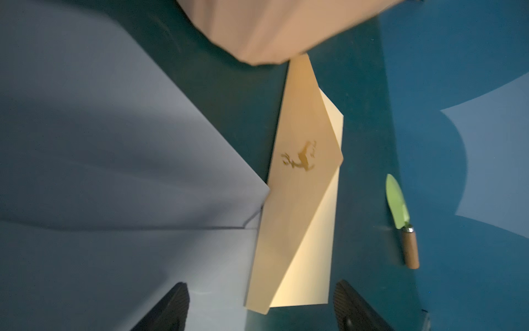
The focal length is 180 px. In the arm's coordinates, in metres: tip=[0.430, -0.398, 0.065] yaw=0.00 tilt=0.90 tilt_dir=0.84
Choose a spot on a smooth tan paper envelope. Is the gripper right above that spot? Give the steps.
Smooth tan paper envelope: at (307, 182)
Where the gripper would land: (220, 263)
Error right in the picture ≈ 0.056 m
Error up in the picture ≈ 0.054 m
Picture right, in the arm's axes = (cos(yaw), sin(yaw)) = (cos(0.00), sin(0.00)) = (1.000, 0.000)
Picture up, in the arm's axes = (-sin(yaw), cos(yaw)) = (0.000, 1.000)
Move = error right * picture right + error up * picture up = 0.056 * (1.000, 0.000) + 0.054 * (0.000, 1.000) = (0.056, 0.054) m
New position = tip + move = (0.430, -0.398) + (0.056, 0.054) = (0.486, -0.344) m
Distance to move = sqrt(0.056^2 + 0.054^2) = 0.078 m
Lined up (within 0.02 m)? 0.078 >= 0.02, so no
